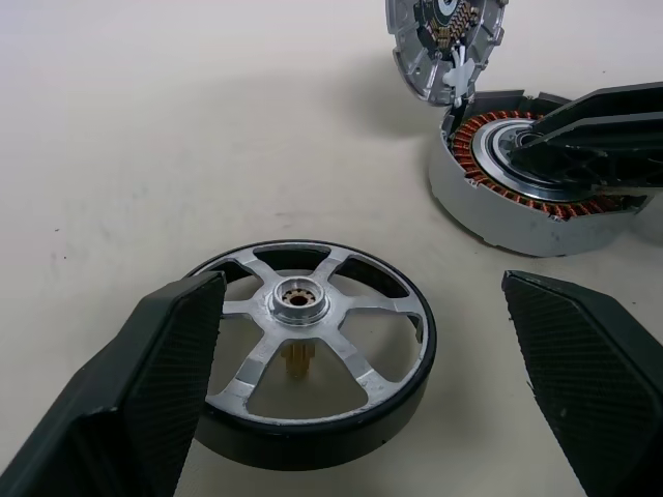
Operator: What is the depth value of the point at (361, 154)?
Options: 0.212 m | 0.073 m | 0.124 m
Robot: 0.212 m
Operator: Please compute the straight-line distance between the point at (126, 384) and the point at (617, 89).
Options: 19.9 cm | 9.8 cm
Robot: 19.9 cm
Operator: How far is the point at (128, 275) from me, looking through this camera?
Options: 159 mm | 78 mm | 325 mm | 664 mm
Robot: 159 mm
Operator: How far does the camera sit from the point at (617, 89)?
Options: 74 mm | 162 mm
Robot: 162 mm
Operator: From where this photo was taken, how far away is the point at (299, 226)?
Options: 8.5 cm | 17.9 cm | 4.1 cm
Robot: 17.9 cm
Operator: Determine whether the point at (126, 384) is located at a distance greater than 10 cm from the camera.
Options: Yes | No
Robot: No
